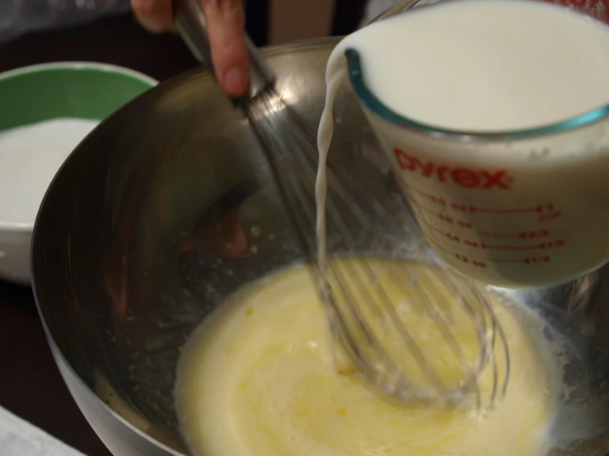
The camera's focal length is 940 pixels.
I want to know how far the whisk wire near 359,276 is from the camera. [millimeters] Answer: 389
